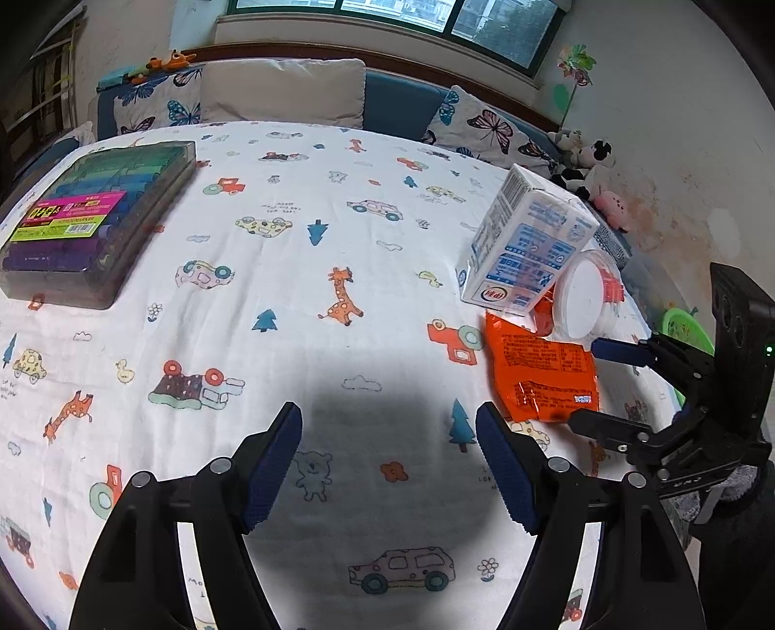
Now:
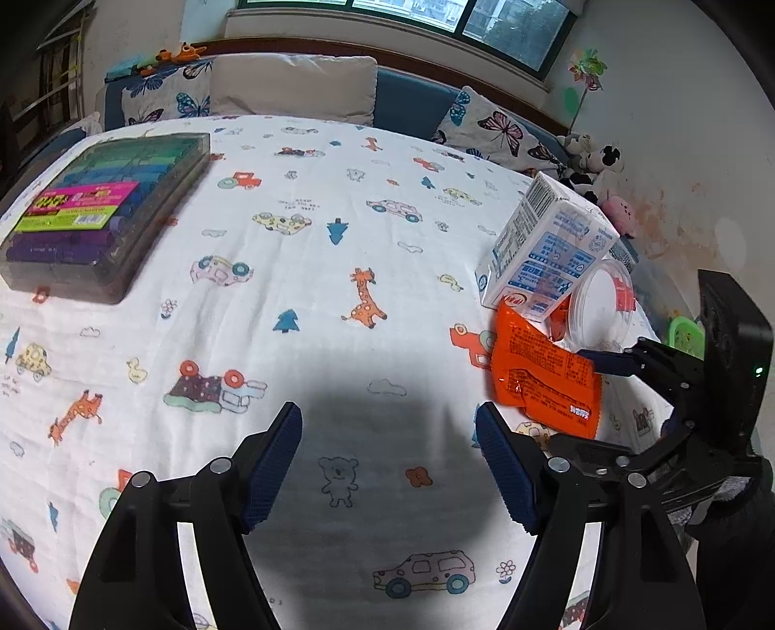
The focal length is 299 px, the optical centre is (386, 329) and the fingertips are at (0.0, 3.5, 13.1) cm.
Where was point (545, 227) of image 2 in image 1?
[519, 219]
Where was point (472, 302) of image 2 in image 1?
[452, 298]
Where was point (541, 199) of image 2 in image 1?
[515, 191]
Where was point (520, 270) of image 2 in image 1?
[497, 263]
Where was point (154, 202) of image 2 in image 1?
[141, 210]
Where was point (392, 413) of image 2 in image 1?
[368, 408]
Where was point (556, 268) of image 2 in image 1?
[535, 260]
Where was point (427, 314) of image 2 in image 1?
[405, 310]
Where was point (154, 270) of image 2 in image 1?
[142, 275]
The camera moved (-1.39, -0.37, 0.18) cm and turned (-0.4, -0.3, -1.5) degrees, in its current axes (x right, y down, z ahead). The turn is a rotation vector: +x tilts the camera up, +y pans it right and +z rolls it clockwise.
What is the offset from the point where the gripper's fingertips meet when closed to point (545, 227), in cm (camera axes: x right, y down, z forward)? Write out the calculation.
Same point in image 1: (519, 219)
Lens distortion: too large to triangulate
Depth by eye ≈ 15.9 cm
Right of the camera ≈ 9.9 cm
Down from the camera ≈ -6.3 cm
Offset = (right, down, depth) - fingertips = (9.9, -6.3, 15.9) - (0.0, 3.5, 13.1) = (9.9, -9.8, 2.8) cm
Between the fingers? no
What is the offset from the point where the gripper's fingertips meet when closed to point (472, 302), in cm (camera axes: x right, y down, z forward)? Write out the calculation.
Same point in image 1: (452, 298)
Lens distortion: too large to triangulate
Depth by eye ≈ 22.5 cm
Right of the camera ≈ 6.7 cm
Down from the camera ≈ -2.1 cm
Offset = (right, down, depth) - fingertips = (6.7, -2.1, 22.5) - (0.0, 3.5, 13.1) = (6.7, -5.6, 9.4) cm
Between the fingers? no
